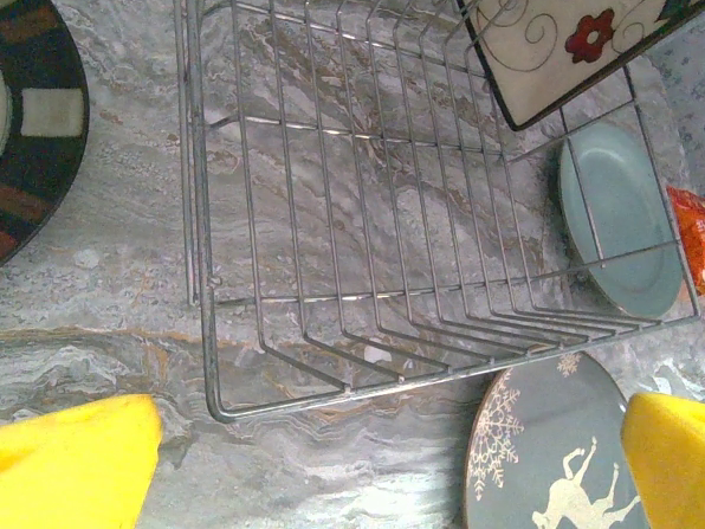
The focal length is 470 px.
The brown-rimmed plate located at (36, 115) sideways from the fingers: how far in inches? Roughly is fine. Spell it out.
left seven inches
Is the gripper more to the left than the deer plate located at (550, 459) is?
yes
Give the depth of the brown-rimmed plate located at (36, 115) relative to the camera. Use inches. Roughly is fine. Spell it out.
nine inches
